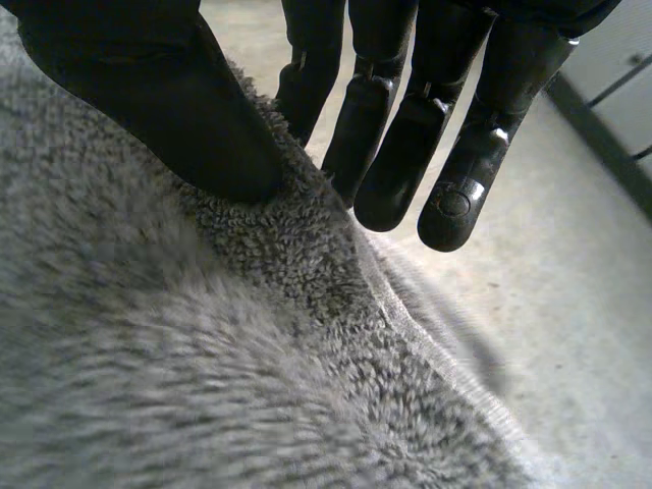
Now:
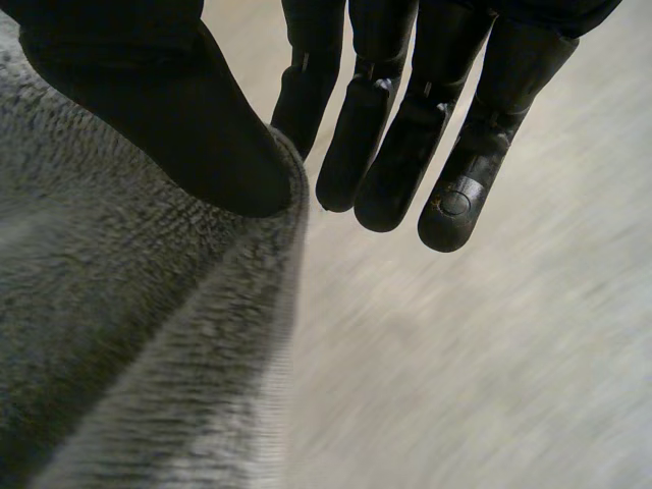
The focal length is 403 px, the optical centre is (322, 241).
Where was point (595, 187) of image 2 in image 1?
[469, 364]
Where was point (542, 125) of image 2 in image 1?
[432, 295]
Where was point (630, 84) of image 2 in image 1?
[502, 276]
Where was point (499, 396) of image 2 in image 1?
out of view
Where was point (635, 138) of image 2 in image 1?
[503, 324]
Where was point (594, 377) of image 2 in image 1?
out of view
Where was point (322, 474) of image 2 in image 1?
out of view
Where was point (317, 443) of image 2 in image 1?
out of view
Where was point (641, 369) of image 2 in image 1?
out of view
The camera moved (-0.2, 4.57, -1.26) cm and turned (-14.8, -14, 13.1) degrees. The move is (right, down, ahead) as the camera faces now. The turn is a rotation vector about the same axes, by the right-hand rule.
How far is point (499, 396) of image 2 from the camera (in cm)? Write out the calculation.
In image 1: out of view, so can't triangulate
Estimated depth ≈ 55.0 cm
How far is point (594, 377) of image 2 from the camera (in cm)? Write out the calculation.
In image 1: out of view, so can't triangulate
Estimated depth ≈ 56.3 cm
